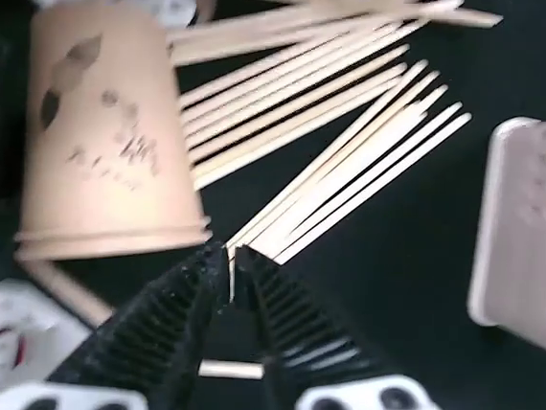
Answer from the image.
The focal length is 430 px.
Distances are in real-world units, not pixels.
The vector from pixel [384, 217] to pixel [180, 87] has a length of 0.14 m.
Comparing how far pixel [384, 217] and pixel [130, 362] are from the camera, the nearer is pixel [130, 362].
Of pixel [180, 87] and pixel [441, 347], the camera is closer to pixel [180, 87].
Pixel [130, 362] lies at a distance from pixel [458, 71] of about 0.26 m.
In camera coordinates, pixel [368, 238] has a depth of 0.26 m.
